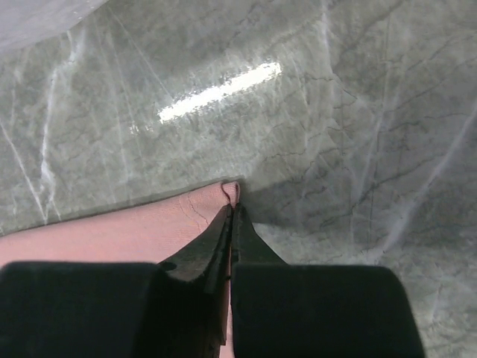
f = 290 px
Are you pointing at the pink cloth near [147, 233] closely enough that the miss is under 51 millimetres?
No
